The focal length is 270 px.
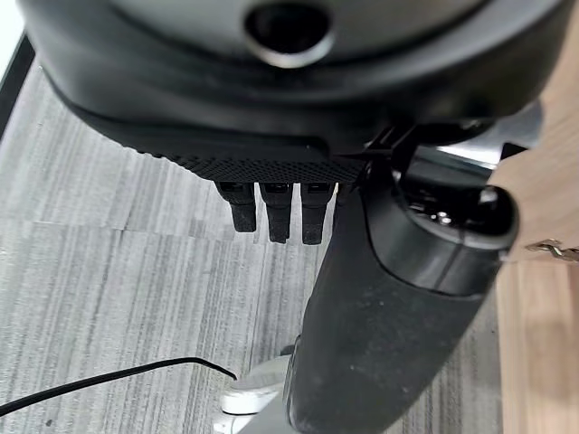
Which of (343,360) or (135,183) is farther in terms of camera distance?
(135,183)

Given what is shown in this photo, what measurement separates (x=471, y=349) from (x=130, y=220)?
763 mm

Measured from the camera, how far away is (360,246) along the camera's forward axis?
0.059 meters

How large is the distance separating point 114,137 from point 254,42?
0.038m

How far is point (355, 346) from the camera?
65 mm

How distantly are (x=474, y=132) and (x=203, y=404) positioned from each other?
2.055 ft

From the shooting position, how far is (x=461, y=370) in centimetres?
54.3

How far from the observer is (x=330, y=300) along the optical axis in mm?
67

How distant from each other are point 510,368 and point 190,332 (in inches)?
24.66

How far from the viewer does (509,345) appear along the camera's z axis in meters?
0.536

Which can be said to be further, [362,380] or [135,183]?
[135,183]

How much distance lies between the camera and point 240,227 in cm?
17.6

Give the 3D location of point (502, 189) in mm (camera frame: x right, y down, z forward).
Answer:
(44, -9, 61)

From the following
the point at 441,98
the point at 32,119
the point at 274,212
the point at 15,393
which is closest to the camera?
the point at 441,98

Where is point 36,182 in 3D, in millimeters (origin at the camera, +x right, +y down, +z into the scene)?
(-597, -104, 609)

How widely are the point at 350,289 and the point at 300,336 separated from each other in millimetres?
29

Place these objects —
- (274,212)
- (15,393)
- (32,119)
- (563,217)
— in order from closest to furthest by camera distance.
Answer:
(274,212), (563,217), (15,393), (32,119)

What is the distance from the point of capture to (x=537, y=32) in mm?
41

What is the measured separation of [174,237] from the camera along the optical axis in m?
0.593

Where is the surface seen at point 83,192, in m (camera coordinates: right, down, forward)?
(-0.488, -0.081, 0.609)

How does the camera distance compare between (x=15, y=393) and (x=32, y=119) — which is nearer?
(x=15, y=393)

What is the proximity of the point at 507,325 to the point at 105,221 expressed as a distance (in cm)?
86.3

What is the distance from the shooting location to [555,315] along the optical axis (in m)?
0.505
